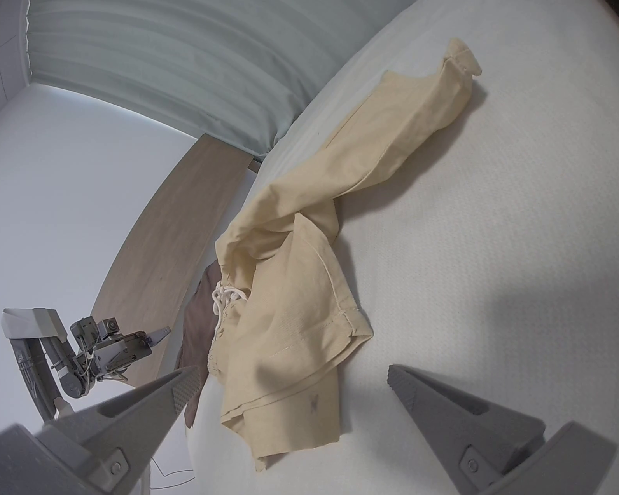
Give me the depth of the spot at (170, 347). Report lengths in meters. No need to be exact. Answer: 0.70m.
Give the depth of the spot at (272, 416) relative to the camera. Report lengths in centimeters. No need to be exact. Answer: 9cm.
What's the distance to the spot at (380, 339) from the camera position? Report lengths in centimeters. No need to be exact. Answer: 10cm.
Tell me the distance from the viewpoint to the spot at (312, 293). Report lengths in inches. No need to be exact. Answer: 5in.
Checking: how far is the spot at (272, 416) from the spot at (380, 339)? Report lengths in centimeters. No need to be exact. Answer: 7cm.
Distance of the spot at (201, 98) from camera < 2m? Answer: Yes.
